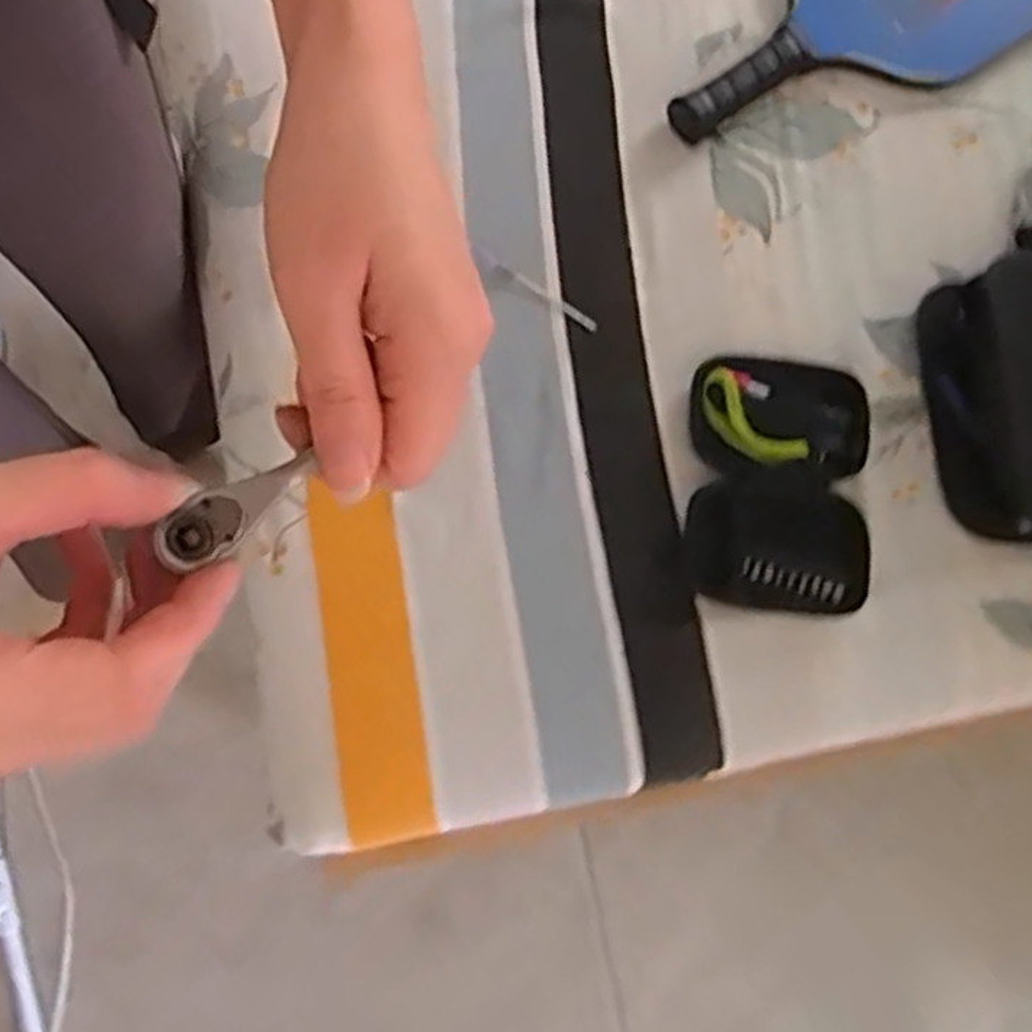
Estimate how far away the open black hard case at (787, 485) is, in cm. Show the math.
Edges: (776, 358), (776, 612)
Physical size ~ 18.0 cm
Apparent size = 612 - 358 = 254 px
Focal length ~ 950 px
Depth = focal length * physical size / apparent size = 950 * 18.0 / 254 = 67.3 cm
